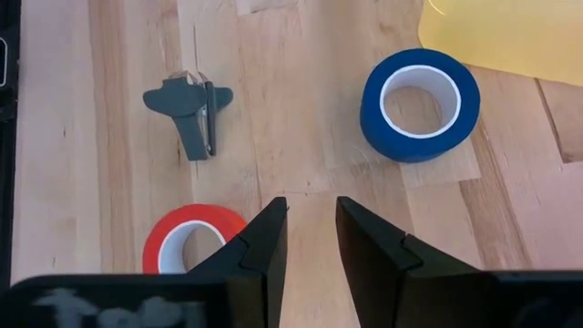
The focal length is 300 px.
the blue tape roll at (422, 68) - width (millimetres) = 61
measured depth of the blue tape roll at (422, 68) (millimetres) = 163
